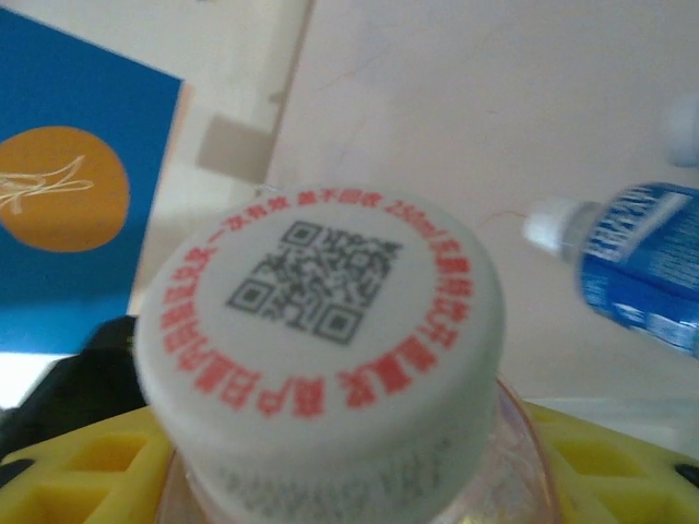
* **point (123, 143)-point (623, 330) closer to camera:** point (623, 330)
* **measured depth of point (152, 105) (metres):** 0.574
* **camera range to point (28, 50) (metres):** 0.491
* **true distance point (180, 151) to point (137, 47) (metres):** 0.138
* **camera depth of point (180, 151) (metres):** 0.608
